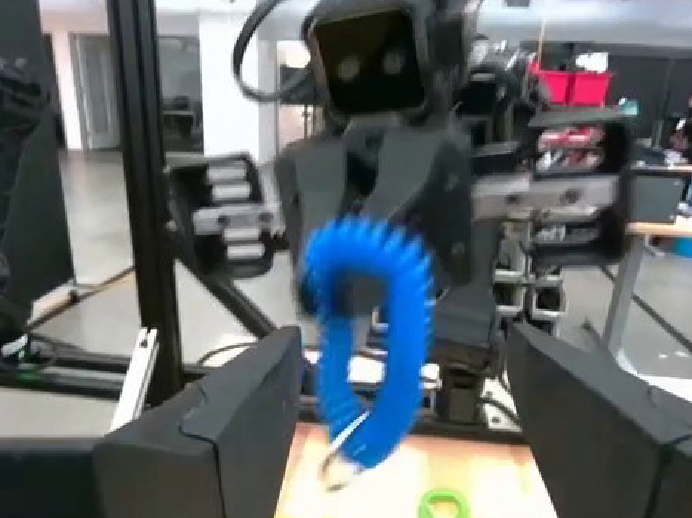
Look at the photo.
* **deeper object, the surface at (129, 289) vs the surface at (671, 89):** the surface at (671, 89)
